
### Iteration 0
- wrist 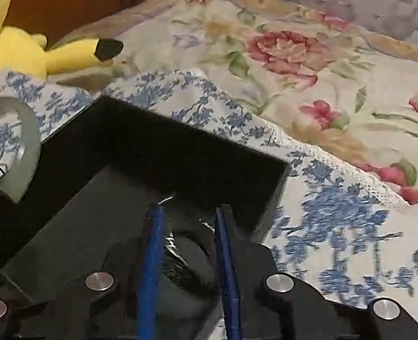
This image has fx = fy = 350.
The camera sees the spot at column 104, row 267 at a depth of 9.0 cm.

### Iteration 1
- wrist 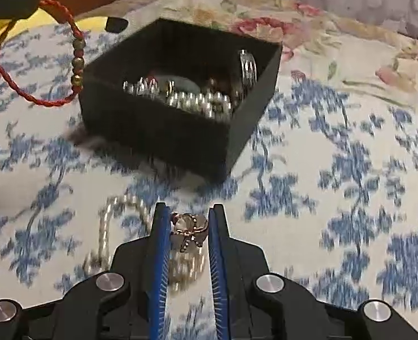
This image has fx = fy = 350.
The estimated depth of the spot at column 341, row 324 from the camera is 7.4 cm.
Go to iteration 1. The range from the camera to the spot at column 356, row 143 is 28.6 cm.
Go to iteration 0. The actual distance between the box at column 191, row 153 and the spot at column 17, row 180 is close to 10.6 cm.
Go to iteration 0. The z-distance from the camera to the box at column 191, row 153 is 20.2 cm.
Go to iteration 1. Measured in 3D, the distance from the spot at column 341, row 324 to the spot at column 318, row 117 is 26.0 cm.
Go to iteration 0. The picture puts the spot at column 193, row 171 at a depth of 20.8 cm.
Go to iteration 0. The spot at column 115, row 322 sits 7.3 cm from the camera.
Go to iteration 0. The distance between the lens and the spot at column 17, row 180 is 11.8 cm.
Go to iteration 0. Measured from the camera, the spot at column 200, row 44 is 95.9 cm away.
